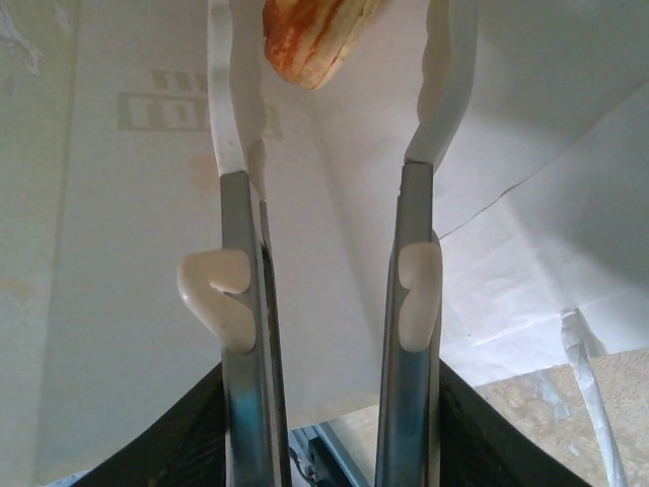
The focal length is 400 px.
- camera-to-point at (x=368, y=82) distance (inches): 7.7
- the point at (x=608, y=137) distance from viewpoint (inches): 4.2
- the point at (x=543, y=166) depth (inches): 4.9
